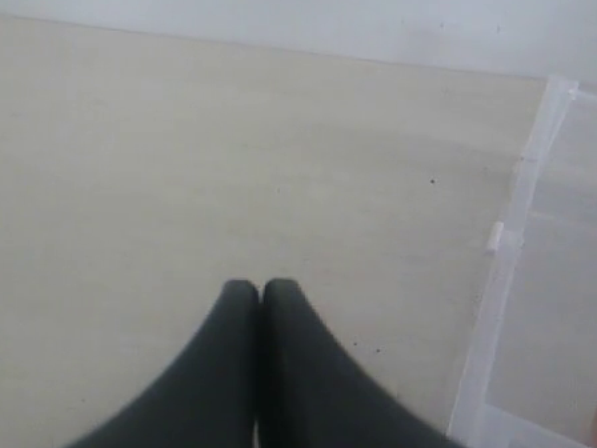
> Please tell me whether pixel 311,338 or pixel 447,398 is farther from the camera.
pixel 447,398
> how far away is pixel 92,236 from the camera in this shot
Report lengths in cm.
32.7
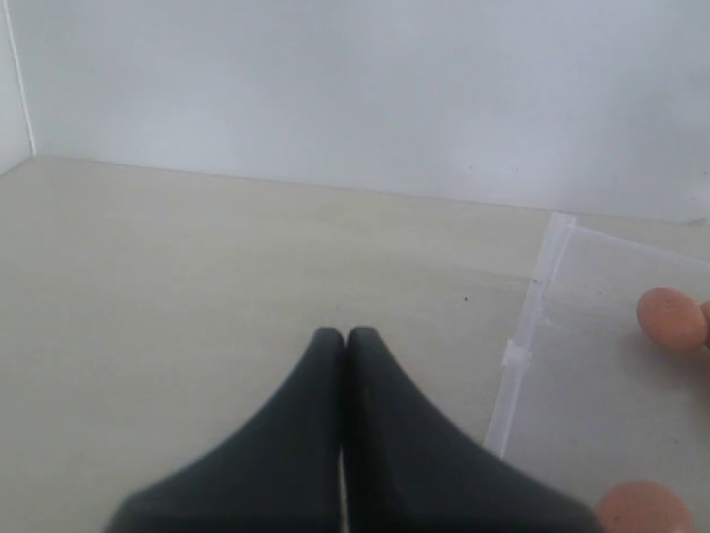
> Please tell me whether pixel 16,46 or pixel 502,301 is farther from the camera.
pixel 16,46
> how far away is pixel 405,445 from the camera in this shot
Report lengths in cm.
7.2
